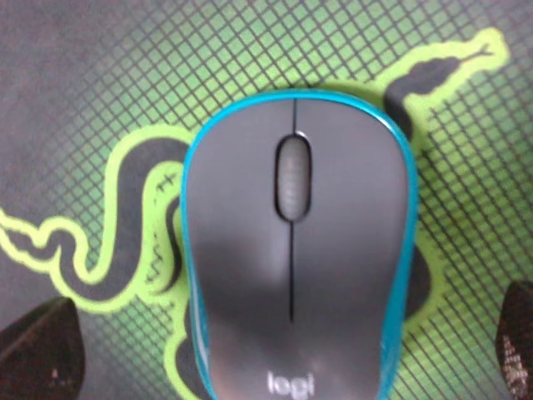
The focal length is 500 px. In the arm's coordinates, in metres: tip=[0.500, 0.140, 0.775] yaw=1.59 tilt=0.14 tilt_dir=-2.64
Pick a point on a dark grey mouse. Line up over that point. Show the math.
Dark grey mouse: at (296, 251)
Going straight down, the gripper lands at: (285, 325)
Gap right in the picture ≈ 0.002 m
Gap up in the picture ≈ 0.021 m
Picture right, in the arm's axes = (cos(yaw), sin(yaw)) = (cos(1.59), sin(1.59)) = (-0.019, 1.000)
Picture up, in the arm's axes = (-sin(yaw), cos(yaw)) = (-1.000, -0.019)
Move = gap right × picture right + gap up × picture up = 0.002 × (-0.019, 1.000) + 0.021 × (-1.000, -0.019) = (-0.021, 0.002) m
Goal = tip + move = (0.500, 0.140) + (-0.021, 0.002) = (0.479, 0.142) m
Distance to move = √((-0.021)² + 0.002²) = 0.021 m
Already lined up (within 0.02 m)? 0.021 ≥ 0.02, so no
